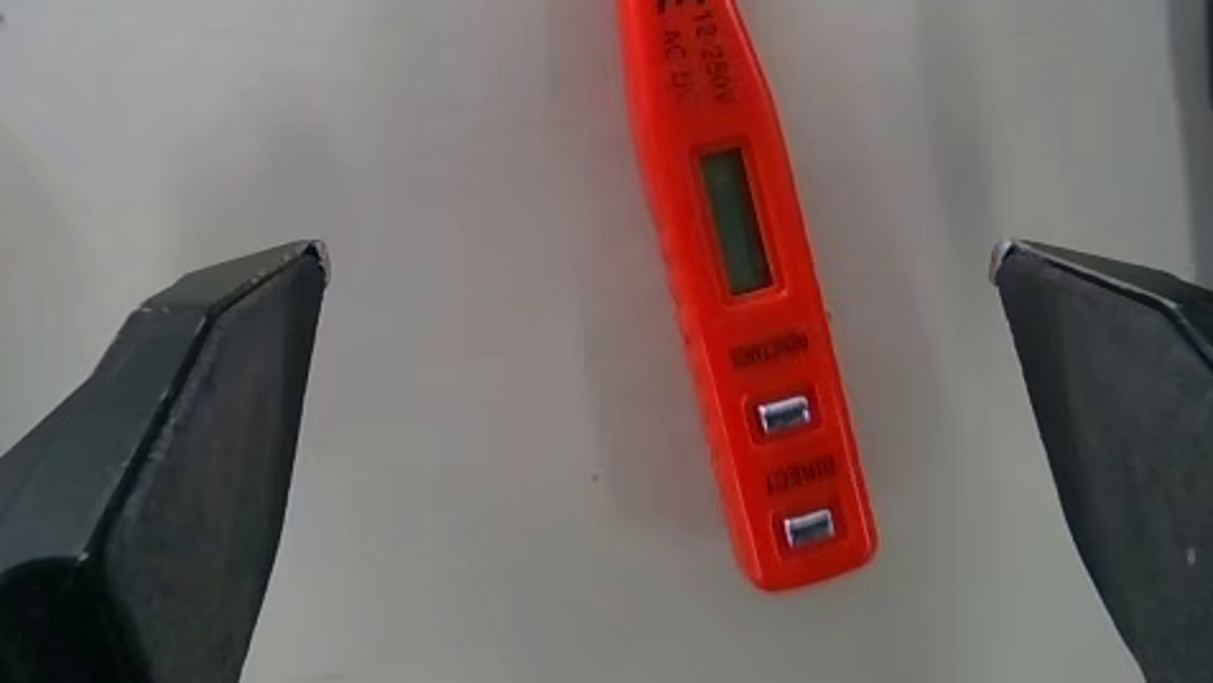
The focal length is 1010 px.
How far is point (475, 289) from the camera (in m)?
0.12
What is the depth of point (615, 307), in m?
0.12
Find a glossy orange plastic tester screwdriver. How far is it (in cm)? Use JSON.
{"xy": [724, 179], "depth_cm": 12.0}
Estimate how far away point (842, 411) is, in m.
0.12
